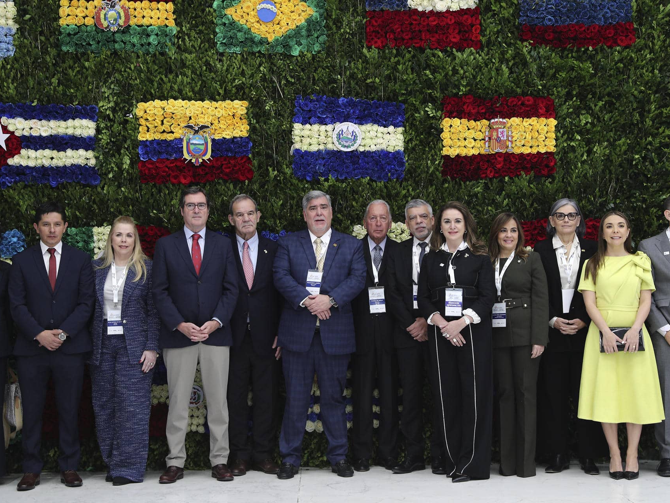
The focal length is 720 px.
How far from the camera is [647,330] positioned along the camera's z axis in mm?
4643

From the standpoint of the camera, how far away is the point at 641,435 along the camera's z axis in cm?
507

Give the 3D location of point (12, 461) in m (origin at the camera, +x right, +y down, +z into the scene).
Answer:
(-2.24, 1.46, 5.03)

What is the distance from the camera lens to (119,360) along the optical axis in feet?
15.0

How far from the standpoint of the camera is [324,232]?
4.82 m

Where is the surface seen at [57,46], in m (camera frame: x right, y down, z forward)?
(-2.07, -1.52, 5.40)

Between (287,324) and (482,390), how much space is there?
131 cm

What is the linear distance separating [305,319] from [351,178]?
131cm

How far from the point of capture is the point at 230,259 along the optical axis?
472 centimetres

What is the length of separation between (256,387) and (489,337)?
1.57 m

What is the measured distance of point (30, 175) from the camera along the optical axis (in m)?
5.32

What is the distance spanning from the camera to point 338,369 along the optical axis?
15.4 feet

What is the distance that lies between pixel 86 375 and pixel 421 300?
244 centimetres

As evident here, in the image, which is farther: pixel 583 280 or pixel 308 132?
pixel 308 132

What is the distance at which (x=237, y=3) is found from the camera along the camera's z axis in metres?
5.46

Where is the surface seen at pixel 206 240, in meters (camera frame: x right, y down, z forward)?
(-0.84, -0.07, 4.74)

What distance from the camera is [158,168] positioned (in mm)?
5347

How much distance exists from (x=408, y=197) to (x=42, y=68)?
2.88 metres

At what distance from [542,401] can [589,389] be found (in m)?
0.33

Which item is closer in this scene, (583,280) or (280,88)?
(583,280)
